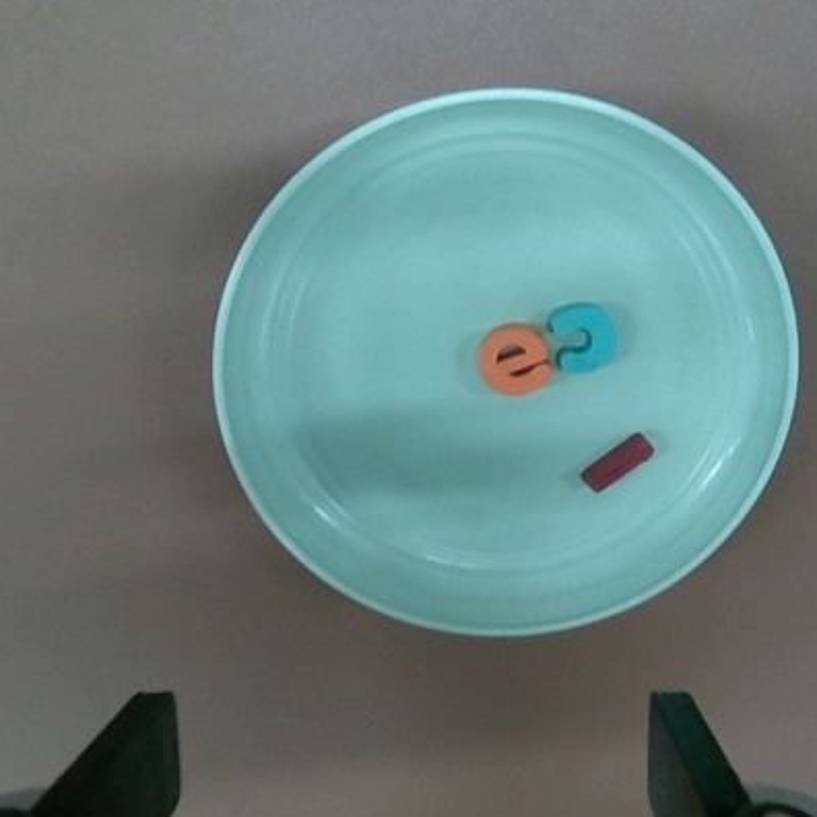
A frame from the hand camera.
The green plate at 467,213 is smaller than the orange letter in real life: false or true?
False
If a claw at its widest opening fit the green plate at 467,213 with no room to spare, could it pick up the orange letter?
Yes
